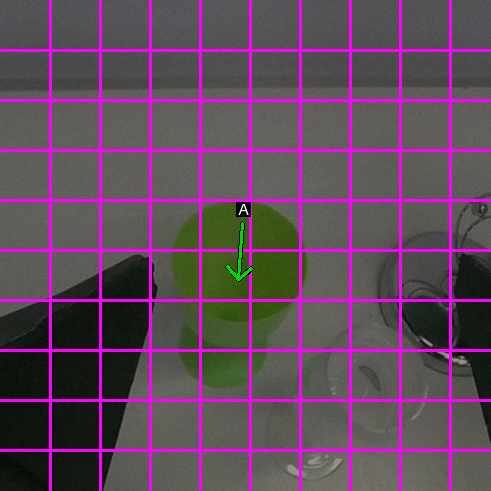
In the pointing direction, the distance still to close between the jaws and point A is twelve centimetres.
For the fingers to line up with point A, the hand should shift five centimetres left.
